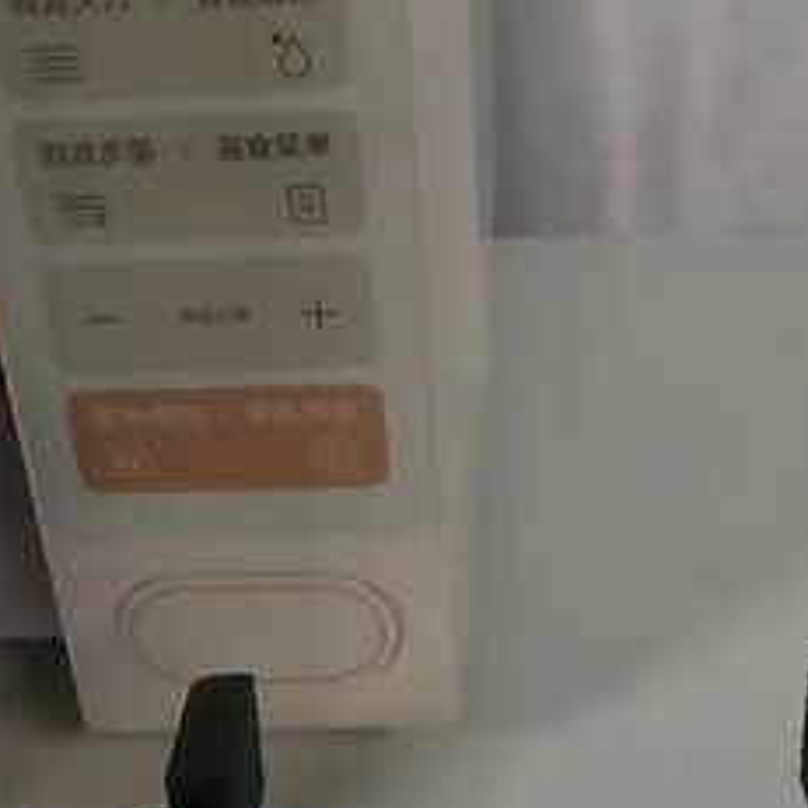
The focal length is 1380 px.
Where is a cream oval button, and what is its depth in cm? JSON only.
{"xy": [194, 627], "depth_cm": 27.7}
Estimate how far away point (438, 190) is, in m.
0.240
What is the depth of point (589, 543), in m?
0.363
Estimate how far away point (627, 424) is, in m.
0.411
